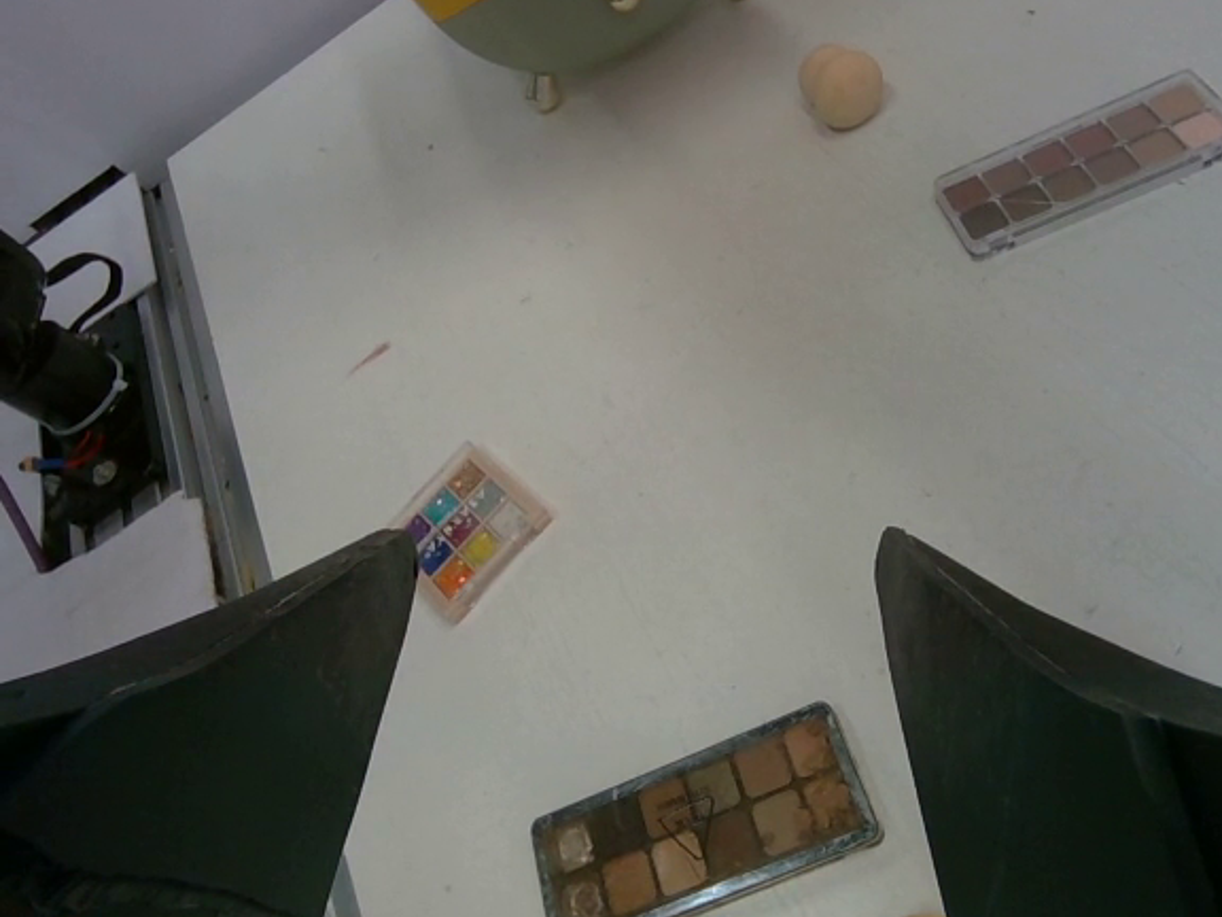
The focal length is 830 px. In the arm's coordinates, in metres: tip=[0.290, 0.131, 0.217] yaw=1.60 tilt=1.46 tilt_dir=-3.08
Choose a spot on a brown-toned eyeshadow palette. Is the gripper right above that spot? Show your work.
Brown-toned eyeshadow palette: pixel (760, 807)
Spot straight below the gripper: (830, 773)
Error right in the image ≈ -0.027 m
Error up in the image ≈ -0.010 m
Image right, in the arm's axes = (cos(yaw), sin(yaw)) = (cos(1.60), sin(1.60)) = (-0.029, 1.000)
Image up, in the arm's axes = (-sin(yaw), cos(yaw)) = (-1.000, -0.029)
Move = error right × image right + error up × image up = -0.027 × (-0.029, 1.000) + (-0.010) × (-1.000, -0.029) = (0.011, -0.027) m
New position = tip + move = (0.290, 0.131) + (0.011, -0.027) = (0.301, 0.104) m
Distance to move = √(0.011² + (-0.027)²) = 0.029 m
Lined up (within 0.02 m)? 0.029 ≥ 0.02, so no
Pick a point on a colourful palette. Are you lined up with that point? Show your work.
Colourful palette: pixel (474, 516)
Spot straight below the gripper: (830, 773)
Error right in the image ≈ -0.170 m
Error up in the image ≈ 0.137 m
Image right, in the arm's axes = (cos(yaw), sin(yaw)) = (cos(1.60), sin(1.60)) = (-0.029, 1.000)
Image up, in the arm's axes = (-sin(yaw), cos(yaw)) = (-1.000, -0.029)
Move = error right × image right + error up × image up = -0.170 × (-0.029, 1.000) + 0.137 × (-1.000, -0.029) = (-0.132, -0.174) m
New position = tip + move = (0.290, 0.131) + (-0.132, -0.174) = (0.158, -0.043) m
Distance to move = √((-0.132)² + (-0.174)²) = 0.218 m
Lined up (within 0.02 m)? 0.218 ≥ 0.02, so no
